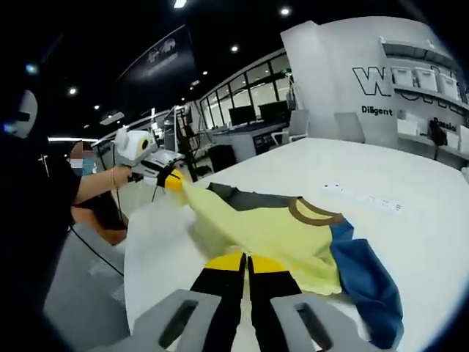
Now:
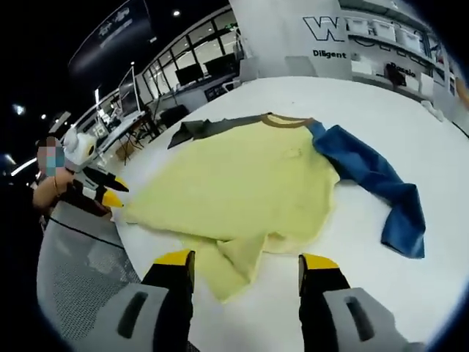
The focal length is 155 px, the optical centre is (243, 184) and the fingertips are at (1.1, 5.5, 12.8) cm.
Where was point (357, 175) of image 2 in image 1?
[357, 297]
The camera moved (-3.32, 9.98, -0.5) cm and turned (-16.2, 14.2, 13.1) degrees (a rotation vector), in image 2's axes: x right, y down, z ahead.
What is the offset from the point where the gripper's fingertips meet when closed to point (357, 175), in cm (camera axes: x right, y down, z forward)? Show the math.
Same point in image 1: (357, 297)
Lens distortion: too large to triangulate
Depth by eye ≈ 17.4 cm
Right of the camera ≈ 15.9 cm
Down from the camera ≈ -1.2 cm
From the fingertips = (right, down, depth) - fingertips = (15.9, -1.2, 17.4) - (1.1, 5.5, 12.8) = (14.8, -6.7, 4.6) cm
Between the fingers? no
